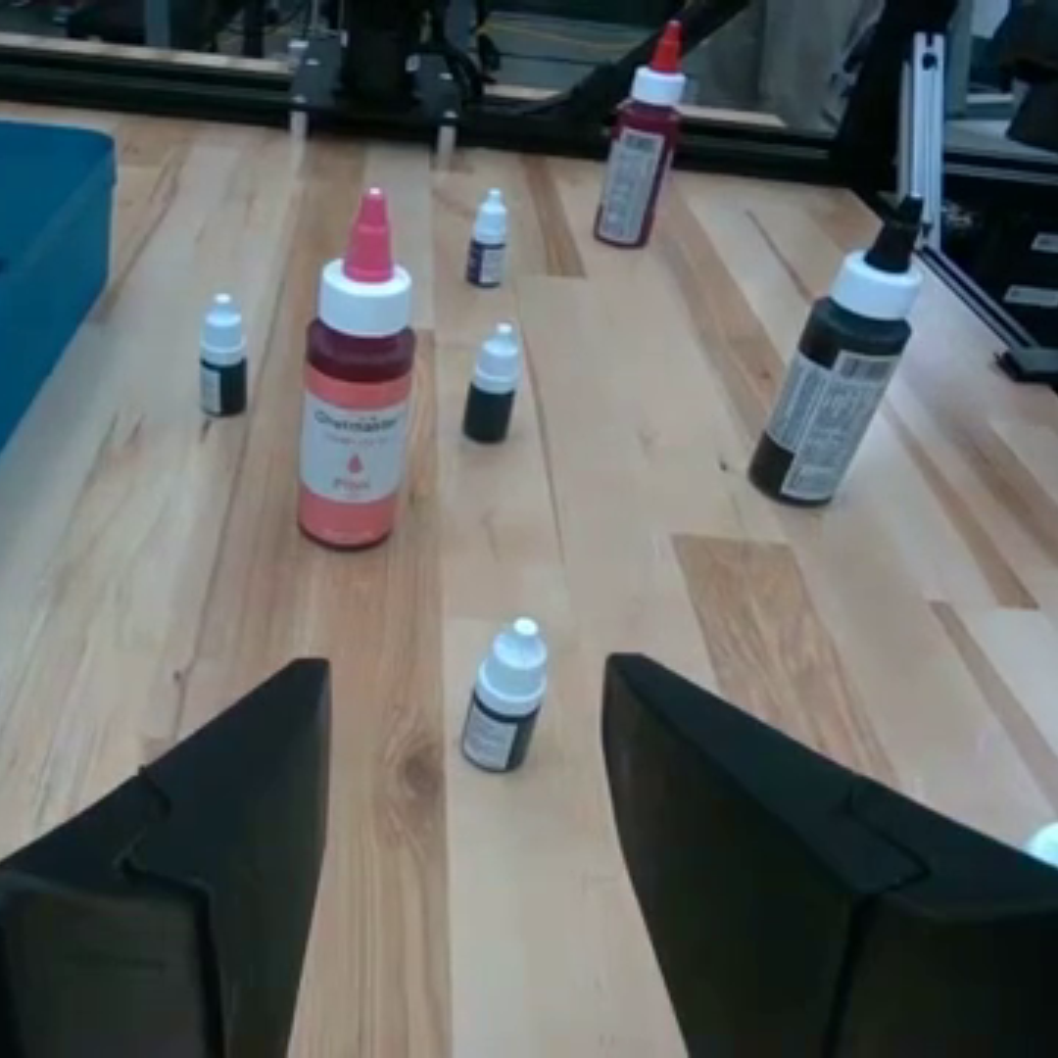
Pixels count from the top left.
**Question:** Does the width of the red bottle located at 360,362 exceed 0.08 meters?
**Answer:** no

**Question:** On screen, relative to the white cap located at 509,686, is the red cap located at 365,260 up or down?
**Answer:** up

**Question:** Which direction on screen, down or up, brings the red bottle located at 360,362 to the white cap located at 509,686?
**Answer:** down

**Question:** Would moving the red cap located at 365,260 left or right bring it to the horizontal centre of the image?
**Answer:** right

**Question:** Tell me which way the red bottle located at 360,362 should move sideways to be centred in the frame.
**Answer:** right

